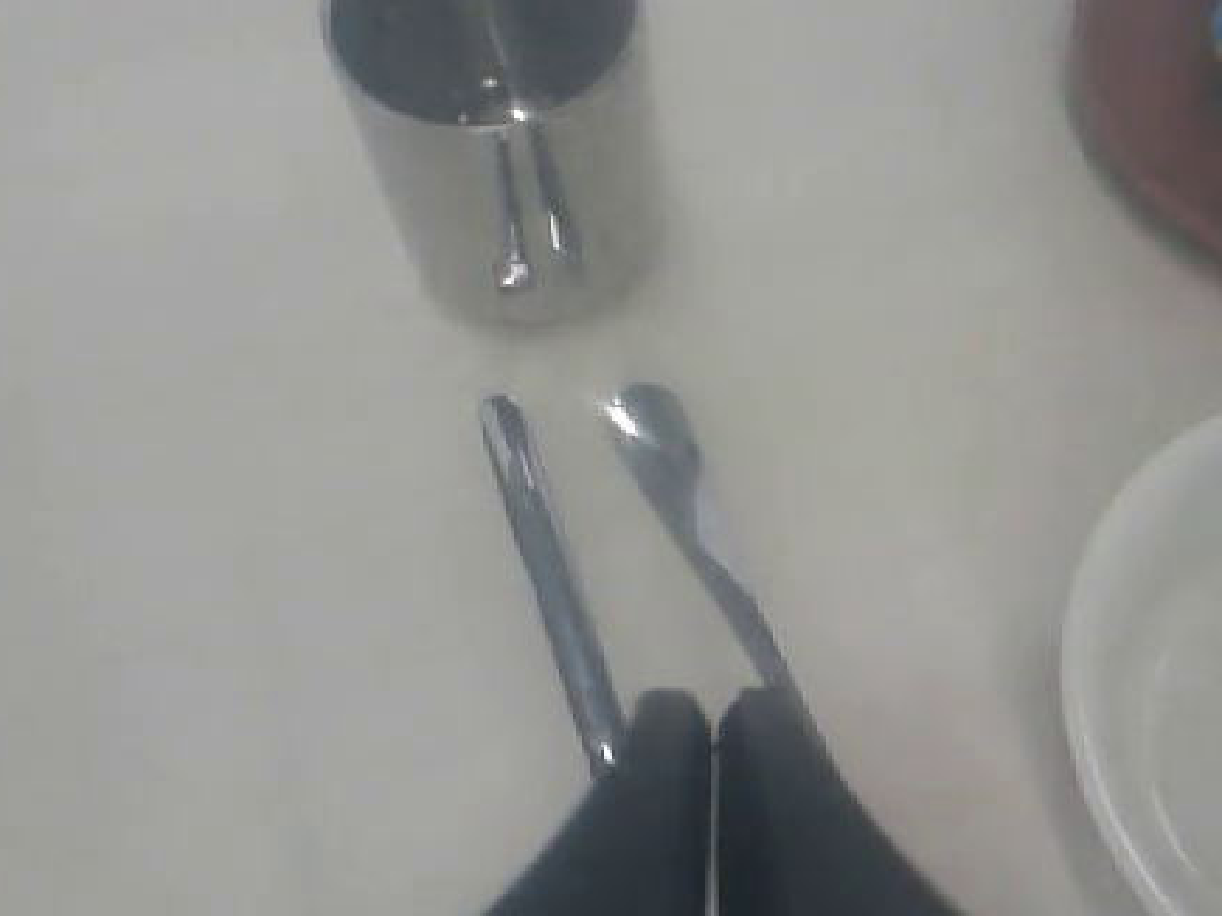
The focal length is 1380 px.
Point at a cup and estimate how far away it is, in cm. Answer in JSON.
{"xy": [481, 12], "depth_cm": 32.7}
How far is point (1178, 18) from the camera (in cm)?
39.8
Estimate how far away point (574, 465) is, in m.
0.34
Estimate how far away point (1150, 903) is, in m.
0.23
